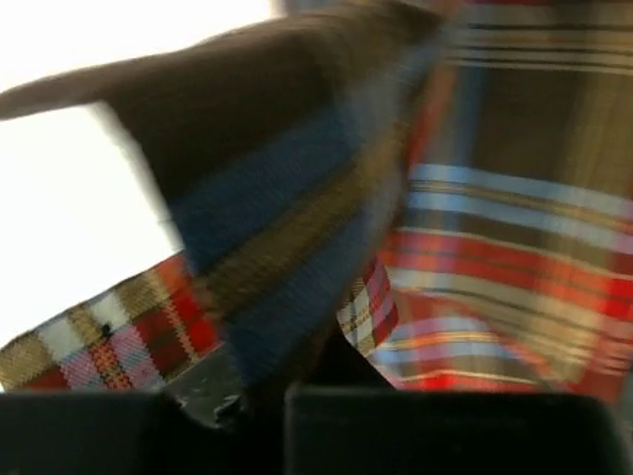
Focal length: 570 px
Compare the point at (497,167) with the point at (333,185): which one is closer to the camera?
point at (333,185)

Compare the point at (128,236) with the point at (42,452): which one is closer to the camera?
point at (42,452)

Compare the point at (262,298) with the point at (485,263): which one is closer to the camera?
point at (262,298)

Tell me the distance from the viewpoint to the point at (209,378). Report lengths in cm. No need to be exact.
9

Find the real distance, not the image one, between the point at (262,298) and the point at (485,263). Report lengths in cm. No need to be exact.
18

